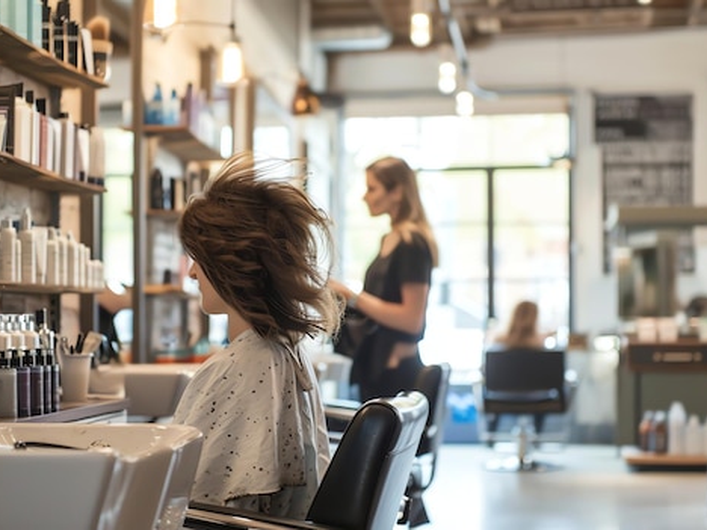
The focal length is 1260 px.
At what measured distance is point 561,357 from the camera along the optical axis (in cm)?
838

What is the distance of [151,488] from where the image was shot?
1.61m

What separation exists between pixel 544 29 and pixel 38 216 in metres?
7.42

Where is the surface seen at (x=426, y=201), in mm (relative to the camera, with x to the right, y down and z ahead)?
(626, -542, 10802)

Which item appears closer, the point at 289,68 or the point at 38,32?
the point at 38,32

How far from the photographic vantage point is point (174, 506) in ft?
5.67

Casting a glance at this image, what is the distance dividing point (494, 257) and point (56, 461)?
30.8ft

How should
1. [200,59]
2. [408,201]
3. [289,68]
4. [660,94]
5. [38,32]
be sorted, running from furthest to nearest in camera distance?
[660,94] → [289,68] → [200,59] → [408,201] → [38,32]

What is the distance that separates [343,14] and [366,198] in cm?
658

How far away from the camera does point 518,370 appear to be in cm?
844

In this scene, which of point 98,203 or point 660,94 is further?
point 660,94

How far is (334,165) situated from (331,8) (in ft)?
4.38

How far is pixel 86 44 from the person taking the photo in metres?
3.70

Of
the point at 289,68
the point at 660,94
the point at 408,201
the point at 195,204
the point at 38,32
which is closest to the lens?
the point at 195,204

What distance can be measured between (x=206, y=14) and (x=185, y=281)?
141cm

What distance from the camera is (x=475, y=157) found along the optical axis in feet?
35.4

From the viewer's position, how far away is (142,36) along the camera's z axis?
188 inches

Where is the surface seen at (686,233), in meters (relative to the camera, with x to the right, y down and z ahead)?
(2.54, -0.24, 9.68)

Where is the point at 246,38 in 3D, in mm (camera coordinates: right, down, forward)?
(-616, -1311, 7291)

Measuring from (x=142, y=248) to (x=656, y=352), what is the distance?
16.6ft

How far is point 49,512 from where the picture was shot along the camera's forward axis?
153cm

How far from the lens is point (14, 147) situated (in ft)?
10.3
